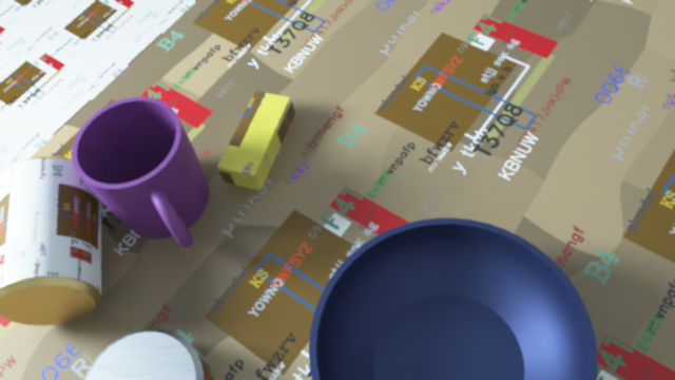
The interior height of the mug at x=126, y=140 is 8.2 cm.
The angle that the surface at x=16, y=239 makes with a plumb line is 82 deg.
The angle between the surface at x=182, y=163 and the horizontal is 89 deg.
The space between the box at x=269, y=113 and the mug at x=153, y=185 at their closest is 1.2 cm.
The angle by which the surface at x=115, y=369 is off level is 0 deg.
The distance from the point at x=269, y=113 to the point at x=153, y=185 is 12.9 cm.
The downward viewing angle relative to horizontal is 58 deg.
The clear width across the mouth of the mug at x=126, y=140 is 7.5 cm.
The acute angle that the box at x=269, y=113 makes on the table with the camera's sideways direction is 71 deg.
